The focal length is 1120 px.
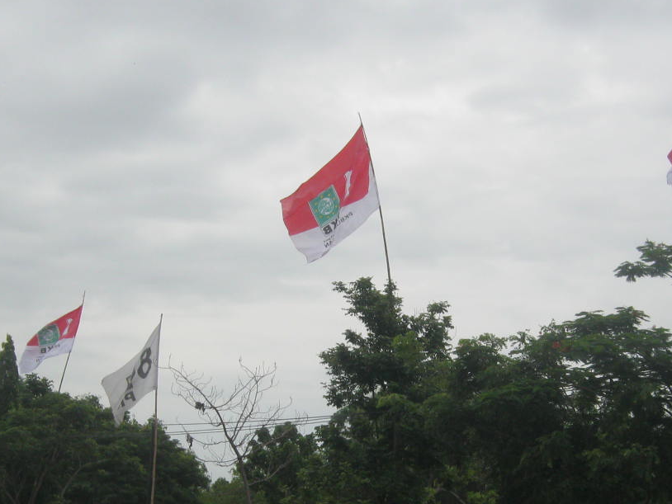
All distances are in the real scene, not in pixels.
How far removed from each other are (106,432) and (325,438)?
48.2 ft

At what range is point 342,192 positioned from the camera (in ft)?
70.8

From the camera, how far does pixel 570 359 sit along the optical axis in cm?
1825

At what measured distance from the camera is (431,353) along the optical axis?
22943mm

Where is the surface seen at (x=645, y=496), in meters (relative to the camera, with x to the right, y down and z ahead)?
(5.07, 4.01, 17.96)

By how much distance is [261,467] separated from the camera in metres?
29.4

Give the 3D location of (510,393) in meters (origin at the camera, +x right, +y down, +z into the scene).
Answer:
(2.81, 2.27, 17.83)

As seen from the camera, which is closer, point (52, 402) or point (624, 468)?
point (624, 468)

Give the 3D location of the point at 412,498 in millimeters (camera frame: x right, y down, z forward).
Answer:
(1494, 4830, 21547)

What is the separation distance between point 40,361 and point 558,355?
1978 cm

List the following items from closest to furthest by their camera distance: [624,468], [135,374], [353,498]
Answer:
[624,468], [353,498], [135,374]

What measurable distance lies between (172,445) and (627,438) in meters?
41.8

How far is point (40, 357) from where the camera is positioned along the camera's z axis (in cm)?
3354

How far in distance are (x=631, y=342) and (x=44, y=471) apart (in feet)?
67.7

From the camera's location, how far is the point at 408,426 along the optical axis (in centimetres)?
2153

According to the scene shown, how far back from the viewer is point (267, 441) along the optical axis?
28970 millimetres

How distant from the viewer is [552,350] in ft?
60.6

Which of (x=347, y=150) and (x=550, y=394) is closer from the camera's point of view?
(x=550, y=394)

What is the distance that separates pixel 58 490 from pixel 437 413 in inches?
722

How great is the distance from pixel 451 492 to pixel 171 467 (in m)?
35.6

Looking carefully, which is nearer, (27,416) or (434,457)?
(434,457)

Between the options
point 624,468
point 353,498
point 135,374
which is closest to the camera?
point 624,468

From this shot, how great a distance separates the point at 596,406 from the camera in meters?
18.2
